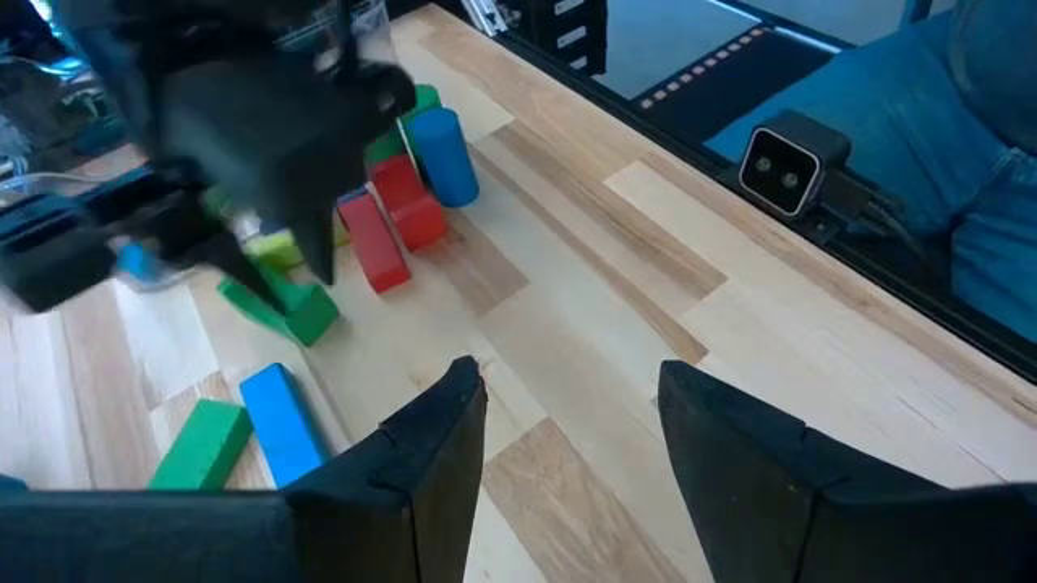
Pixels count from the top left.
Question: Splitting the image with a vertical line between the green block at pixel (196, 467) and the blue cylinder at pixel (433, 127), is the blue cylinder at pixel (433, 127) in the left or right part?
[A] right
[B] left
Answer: [A] right

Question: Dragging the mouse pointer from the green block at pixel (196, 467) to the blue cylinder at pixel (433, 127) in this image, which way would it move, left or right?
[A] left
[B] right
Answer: [B] right

